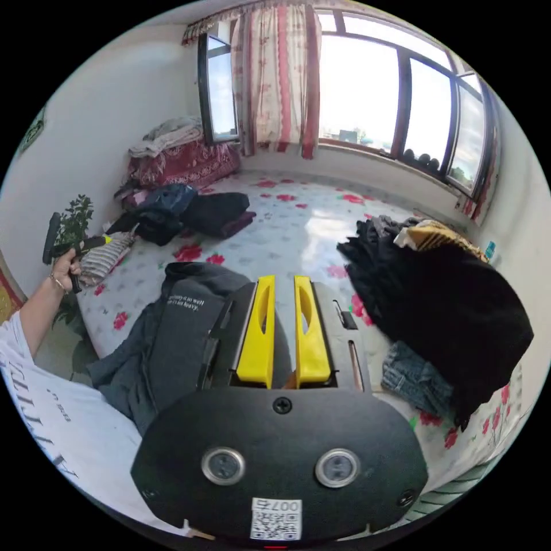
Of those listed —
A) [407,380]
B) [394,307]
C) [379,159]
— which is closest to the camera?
[407,380]

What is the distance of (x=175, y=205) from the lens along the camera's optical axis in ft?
2.916

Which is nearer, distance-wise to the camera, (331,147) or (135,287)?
(135,287)

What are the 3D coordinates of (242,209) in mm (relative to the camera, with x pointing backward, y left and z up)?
(-959, 216, 459)

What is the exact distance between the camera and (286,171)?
6.414 ft

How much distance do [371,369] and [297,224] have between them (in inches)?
37.92

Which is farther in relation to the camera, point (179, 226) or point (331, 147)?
point (331, 147)

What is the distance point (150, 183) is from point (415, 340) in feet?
7.613

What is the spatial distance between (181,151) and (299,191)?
1435mm

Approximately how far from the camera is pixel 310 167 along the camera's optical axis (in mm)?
1826

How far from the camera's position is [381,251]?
723 millimetres

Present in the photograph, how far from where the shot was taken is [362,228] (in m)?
1.021

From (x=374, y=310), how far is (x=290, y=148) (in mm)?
2168

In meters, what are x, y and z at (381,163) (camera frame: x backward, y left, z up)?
(-1.429, -1.310, 1.463)

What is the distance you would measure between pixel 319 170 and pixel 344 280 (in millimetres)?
1841

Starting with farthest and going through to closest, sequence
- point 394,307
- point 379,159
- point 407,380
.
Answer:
1. point 379,159
2. point 394,307
3. point 407,380

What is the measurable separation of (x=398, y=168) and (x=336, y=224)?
1494 mm

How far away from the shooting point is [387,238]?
77.1cm

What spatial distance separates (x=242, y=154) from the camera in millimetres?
1853

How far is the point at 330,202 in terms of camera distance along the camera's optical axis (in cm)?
137.9

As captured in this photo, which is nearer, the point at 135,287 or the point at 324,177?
the point at 135,287

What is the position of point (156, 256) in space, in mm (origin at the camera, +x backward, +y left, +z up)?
(-869, 775, 162)

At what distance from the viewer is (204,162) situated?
1576 millimetres
